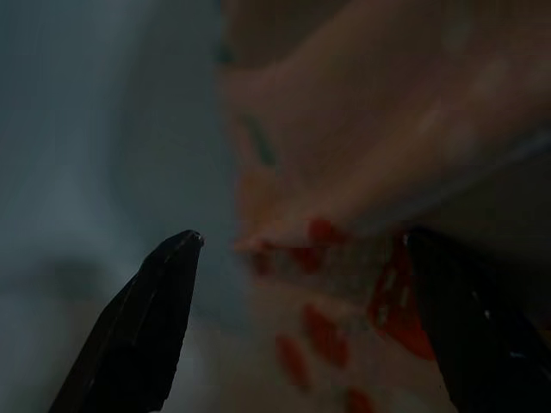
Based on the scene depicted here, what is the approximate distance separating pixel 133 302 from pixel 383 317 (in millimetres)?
79

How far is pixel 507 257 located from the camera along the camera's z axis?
86 mm

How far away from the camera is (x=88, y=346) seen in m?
0.066

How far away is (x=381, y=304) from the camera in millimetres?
114

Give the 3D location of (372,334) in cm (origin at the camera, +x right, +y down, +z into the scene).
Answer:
(3.2, 4.4, 12.0)

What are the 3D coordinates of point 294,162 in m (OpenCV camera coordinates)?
(0.005, -0.014, 0.114)

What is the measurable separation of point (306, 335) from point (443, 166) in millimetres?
97

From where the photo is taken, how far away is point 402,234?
9.8 centimetres

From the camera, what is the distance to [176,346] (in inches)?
3.44

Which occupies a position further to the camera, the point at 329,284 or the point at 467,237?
the point at 329,284

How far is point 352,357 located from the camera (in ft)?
0.427

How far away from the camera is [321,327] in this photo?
0.139 metres

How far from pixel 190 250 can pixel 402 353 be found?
0.245ft

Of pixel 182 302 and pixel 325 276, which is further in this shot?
pixel 325 276

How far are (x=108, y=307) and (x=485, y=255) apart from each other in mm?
90

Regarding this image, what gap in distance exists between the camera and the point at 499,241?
0.086m

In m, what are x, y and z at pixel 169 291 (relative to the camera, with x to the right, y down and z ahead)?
(-0.026, 0.020, 0.083)

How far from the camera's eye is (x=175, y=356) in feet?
0.290
